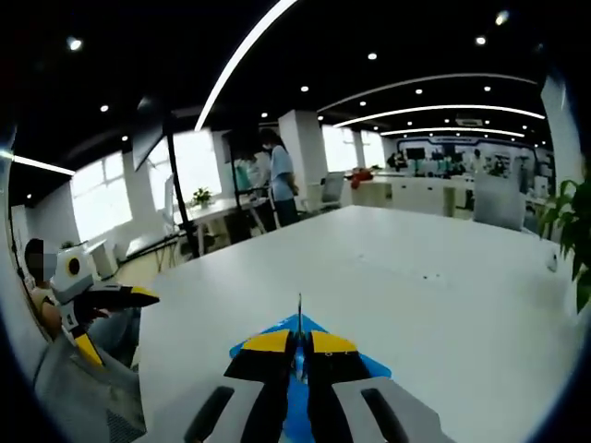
Between the spot at pixel (212, 333) and the spot at pixel (402, 272), the lens is nearest to the spot at pixel (212, 333).
Seen from the camera, the spot at pixel (384, 226) lies at a depth of 72.6 centimeters.
In the real scene, the spot at pixel (199, 171) and the spot at pixel (384, 226) are separated by 410.4 centimeters, point to point.
From the lens, the spot at pixel (440, 155) is about 373.9 centimeters away.
